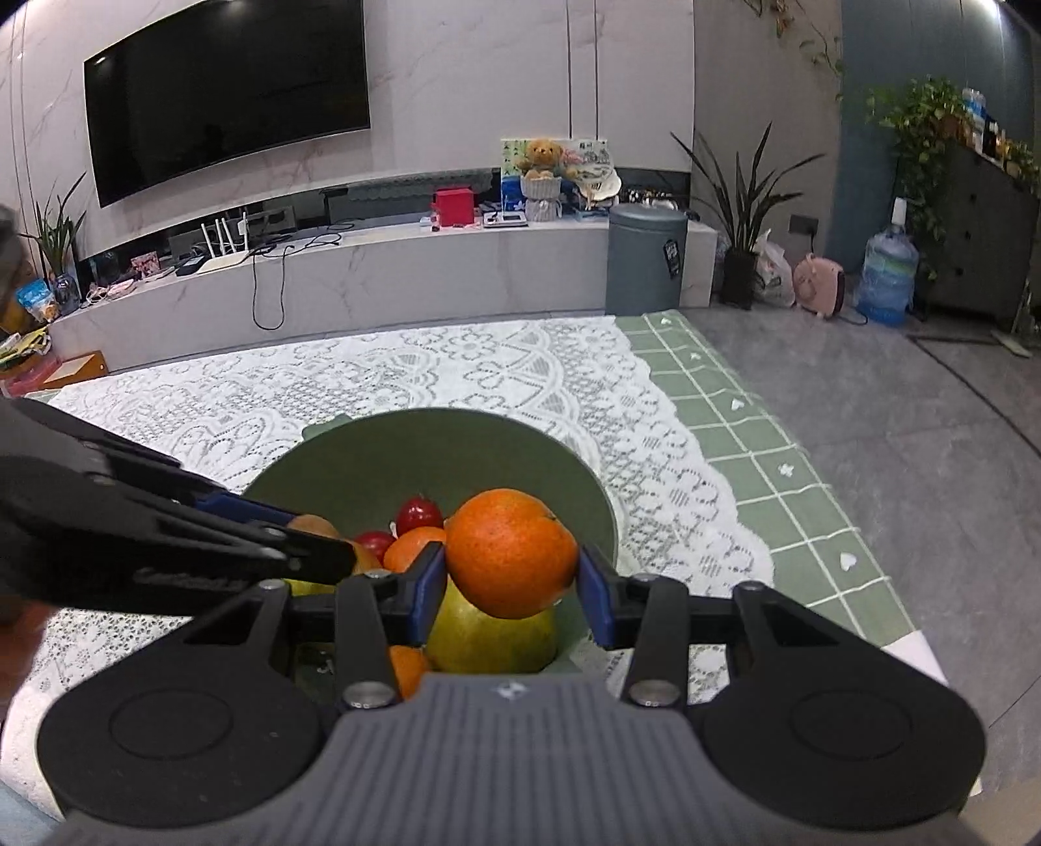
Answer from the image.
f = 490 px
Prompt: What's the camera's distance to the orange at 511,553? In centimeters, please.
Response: Approximately 13.2 cm

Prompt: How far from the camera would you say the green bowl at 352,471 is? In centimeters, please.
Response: Approximately 29.7 cm

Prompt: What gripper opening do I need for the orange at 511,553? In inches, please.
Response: Approximately 1.4 in

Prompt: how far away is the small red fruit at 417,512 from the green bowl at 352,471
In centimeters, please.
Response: Approximately 4.9 cm

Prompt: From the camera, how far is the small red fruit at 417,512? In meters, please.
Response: Approximately 0.297 m

